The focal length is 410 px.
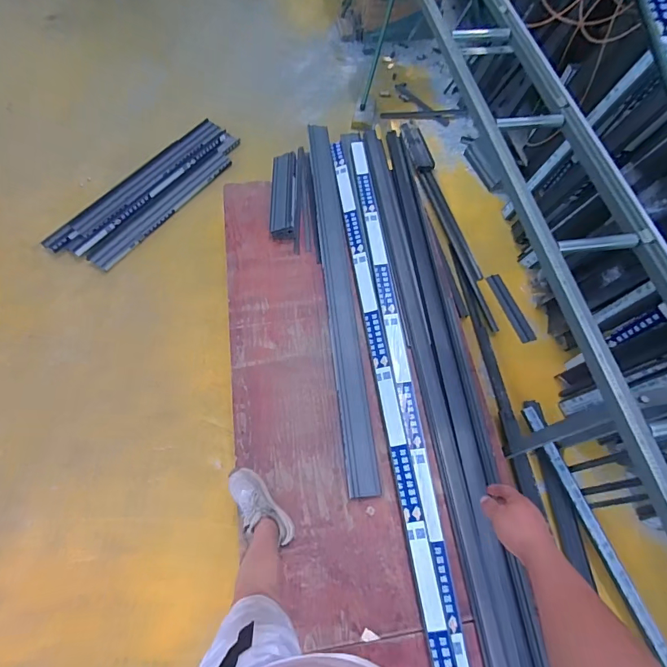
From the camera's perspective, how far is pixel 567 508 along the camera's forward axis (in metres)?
1.48

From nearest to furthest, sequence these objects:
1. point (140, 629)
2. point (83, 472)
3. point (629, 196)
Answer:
point (629, 196) → point (140, 629) → point (83, 472)

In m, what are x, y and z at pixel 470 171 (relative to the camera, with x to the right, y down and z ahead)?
(0.749, -0.885, 2.227)

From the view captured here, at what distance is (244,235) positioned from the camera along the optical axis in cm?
178.7

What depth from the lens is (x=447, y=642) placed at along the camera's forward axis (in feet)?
3.78

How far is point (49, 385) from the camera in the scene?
1724 millimetres

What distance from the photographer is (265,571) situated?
0.96 metres

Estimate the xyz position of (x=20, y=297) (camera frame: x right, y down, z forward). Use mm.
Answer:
(-1390, -159, 1808)

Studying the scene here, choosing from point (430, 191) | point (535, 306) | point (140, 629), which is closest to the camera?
point (140, 629)

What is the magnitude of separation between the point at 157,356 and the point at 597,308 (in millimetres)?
1818

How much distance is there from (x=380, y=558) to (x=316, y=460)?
1.178ft

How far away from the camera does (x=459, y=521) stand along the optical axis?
1301 millimetres

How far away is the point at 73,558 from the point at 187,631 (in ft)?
1.55

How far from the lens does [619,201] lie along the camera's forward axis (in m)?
1.17

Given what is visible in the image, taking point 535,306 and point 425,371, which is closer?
point 425,371

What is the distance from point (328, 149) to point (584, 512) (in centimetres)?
185.7

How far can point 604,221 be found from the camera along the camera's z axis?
1.49 metres

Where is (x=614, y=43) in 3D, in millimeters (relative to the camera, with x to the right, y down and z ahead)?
(1039, -1071, 1504)

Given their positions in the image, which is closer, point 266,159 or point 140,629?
point 140,629

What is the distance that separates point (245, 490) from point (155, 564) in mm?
567

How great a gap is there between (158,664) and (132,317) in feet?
4.27

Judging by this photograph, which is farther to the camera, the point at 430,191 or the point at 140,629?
the point at 430,191

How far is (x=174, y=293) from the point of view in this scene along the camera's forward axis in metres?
1.85
